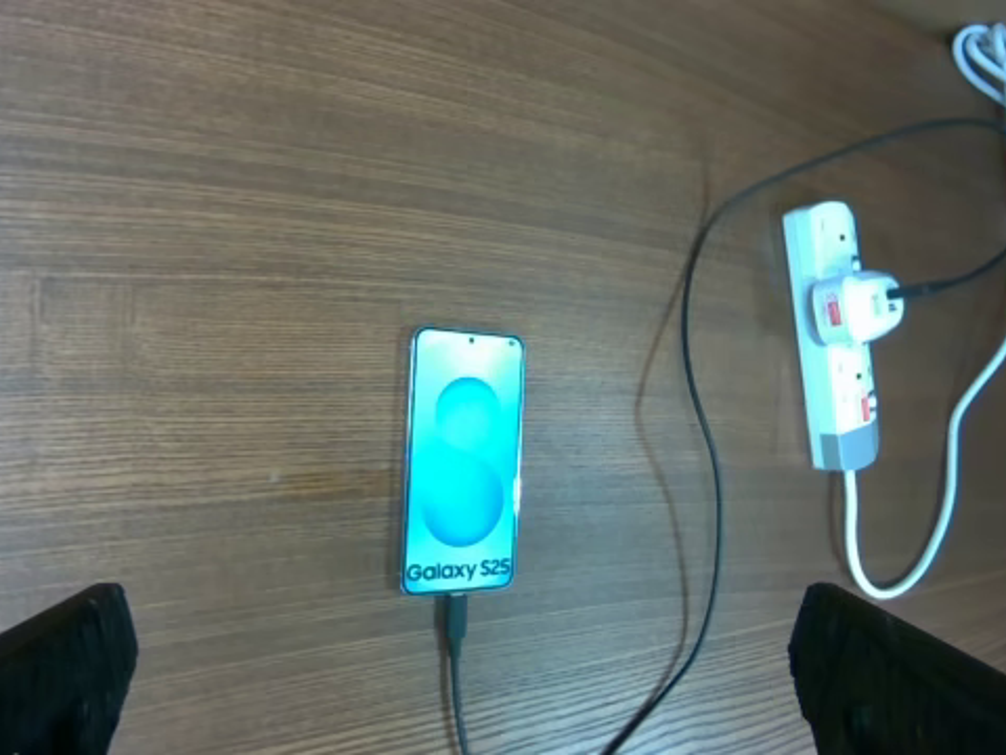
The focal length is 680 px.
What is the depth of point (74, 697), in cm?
8.1
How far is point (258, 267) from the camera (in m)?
0.34
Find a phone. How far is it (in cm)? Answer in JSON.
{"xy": [464, 386], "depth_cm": 38.2}
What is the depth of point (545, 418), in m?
0.42
